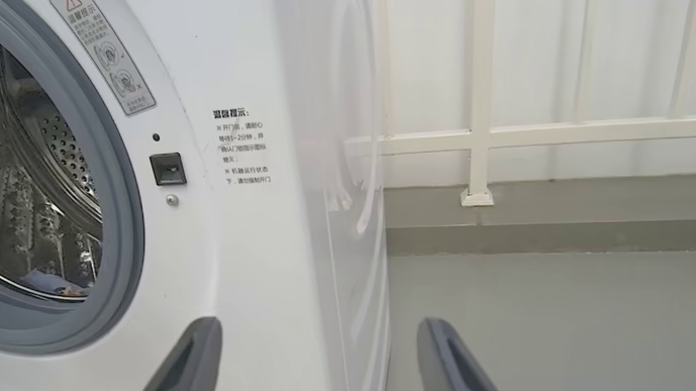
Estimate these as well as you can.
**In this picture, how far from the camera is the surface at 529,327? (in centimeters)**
Around 83.8 centimeters.

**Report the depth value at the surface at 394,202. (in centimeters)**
The depth is 117.5 centimeters.

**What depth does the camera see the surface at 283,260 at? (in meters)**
About 0.322 meters.

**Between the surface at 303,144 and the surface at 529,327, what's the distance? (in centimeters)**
Looks like 67.7 centimeters.

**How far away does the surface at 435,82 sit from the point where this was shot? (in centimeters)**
I'd say 108.7 centimeters.

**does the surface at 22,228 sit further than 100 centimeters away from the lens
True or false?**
False

